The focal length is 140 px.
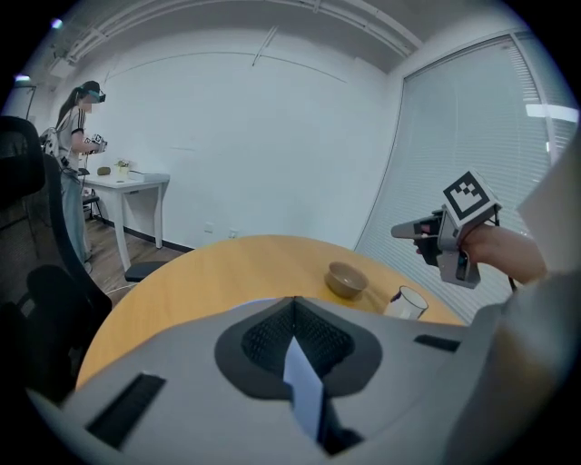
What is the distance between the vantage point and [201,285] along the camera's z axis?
220 mm

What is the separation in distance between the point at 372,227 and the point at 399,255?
13.32 inches

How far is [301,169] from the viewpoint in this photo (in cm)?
112.7

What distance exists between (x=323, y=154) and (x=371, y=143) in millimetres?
467

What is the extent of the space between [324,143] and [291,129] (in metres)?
0.308

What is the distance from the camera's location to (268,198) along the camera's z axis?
3.870 feet

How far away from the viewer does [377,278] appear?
1.484 ft

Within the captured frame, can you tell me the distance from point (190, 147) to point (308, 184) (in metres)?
1.104

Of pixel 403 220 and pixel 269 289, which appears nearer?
pixel 269 289

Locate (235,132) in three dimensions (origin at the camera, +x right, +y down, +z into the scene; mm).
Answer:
(-452, -831, 939)

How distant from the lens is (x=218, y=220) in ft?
3.858

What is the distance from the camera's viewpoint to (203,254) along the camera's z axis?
0.304 meters

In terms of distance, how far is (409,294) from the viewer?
222 millimetres

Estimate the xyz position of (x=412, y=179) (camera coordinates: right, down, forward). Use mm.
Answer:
(805, -348, 686)

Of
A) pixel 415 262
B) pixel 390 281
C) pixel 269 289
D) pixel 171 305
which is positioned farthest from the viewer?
pixel 415 262

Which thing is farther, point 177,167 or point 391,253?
point 177,167

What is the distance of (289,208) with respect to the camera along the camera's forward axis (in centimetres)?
123.8

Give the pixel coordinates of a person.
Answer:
[76, 173]
